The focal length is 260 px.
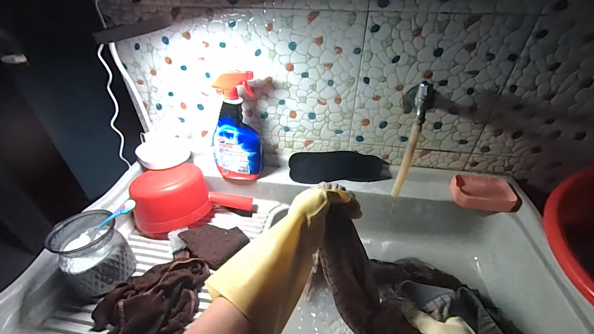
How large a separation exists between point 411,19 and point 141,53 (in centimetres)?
60.5

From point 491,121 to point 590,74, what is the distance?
0.562ft

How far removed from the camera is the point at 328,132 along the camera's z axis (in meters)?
0.68

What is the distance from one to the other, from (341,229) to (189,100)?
0.53 m

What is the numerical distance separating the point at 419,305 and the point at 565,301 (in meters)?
0.27

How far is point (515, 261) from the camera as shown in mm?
562

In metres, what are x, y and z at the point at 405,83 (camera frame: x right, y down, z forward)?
(0.238, -0.182, 0.573)

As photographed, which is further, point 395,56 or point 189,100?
point 189,100

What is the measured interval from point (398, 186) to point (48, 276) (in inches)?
27.30

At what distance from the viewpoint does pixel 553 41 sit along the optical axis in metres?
0.48

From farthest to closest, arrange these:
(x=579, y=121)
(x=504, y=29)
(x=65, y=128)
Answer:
(x=65, y=128) → (x=579, y=121) → (x=504, y=29)

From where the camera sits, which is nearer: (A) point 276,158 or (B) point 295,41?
(B) point 295,41

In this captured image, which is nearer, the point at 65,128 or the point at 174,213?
the point at 174,213

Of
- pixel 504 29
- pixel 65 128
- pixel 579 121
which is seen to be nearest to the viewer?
pixel 504 29

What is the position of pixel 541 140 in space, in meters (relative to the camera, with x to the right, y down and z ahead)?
(0.554, -0.061, 0.595)

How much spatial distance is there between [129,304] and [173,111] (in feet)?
1.58

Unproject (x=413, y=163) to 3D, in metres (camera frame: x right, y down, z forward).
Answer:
(0.307, -0.010, 0.692)

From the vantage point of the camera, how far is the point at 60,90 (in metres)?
1.21

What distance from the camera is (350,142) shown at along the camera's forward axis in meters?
0.69

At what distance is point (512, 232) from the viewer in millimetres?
577

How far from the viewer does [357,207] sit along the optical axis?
462mm

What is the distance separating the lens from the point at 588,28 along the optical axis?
1.520 feet

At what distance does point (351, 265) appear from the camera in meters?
0.41
